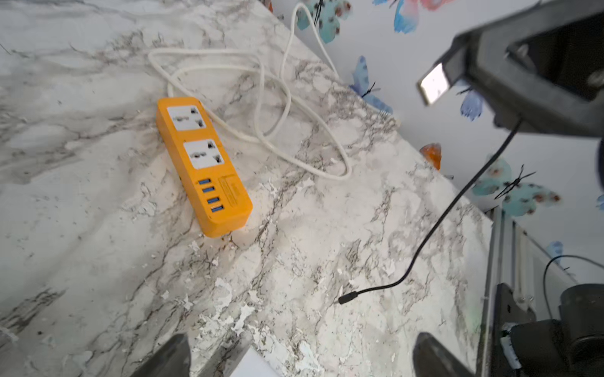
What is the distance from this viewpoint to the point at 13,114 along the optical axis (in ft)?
0.80

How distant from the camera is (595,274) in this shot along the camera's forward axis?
51.8 cm

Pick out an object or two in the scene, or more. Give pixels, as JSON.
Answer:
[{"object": "cable plug", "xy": [348, 297]}]

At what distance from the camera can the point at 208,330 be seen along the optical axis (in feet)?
0.72

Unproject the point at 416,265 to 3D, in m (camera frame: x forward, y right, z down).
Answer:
(0.376, 0.166, 0.105)

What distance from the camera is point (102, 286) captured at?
20.4 cm

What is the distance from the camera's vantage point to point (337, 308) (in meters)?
0.28

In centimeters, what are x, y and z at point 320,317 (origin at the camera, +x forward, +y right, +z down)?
(27.1, 1.9, 12.9)

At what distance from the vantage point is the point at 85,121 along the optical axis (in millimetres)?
271

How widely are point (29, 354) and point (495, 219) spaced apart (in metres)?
0.70

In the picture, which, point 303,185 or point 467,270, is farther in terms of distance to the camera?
point 467,270

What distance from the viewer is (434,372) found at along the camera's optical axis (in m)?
0.08

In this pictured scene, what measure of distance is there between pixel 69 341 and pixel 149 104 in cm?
24.4

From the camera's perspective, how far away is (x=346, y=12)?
0.56 metres

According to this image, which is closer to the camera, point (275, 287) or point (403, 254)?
point (275, 287)

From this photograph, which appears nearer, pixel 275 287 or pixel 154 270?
pixel 154 270

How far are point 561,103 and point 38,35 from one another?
479 mm

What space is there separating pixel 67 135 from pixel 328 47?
0.53 m
